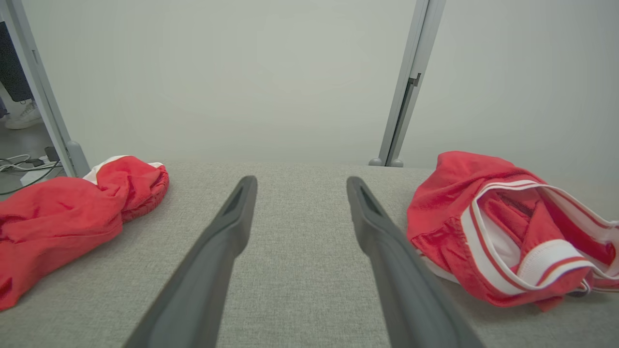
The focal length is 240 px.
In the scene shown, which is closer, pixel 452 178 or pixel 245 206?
pixel 245 206

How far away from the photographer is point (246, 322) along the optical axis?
0.612 ft

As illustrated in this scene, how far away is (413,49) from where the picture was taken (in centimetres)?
59.5

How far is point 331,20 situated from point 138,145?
673 millimetres

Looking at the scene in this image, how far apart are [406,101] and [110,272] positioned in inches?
27.99

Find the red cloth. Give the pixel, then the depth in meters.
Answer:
(62, 213), 0.206 meters

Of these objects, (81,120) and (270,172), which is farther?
(81,120)

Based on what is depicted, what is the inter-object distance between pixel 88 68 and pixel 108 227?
651 millimetres

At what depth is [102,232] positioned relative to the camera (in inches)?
8.49

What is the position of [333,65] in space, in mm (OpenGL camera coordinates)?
(67, 266, -614)

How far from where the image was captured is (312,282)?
0.717 feet

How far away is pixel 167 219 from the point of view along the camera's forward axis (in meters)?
0.281

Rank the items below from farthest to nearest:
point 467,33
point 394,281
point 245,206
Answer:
point 467,33, point 245,206, point 394,281

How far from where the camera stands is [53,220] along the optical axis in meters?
0.195

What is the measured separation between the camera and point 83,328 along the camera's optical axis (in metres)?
0.173

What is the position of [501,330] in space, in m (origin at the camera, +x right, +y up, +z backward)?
(0.163, -0.137, -0.189)

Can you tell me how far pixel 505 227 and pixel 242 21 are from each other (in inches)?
25.16

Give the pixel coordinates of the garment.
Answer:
(444, 193)

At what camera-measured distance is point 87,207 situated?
0.222 meters
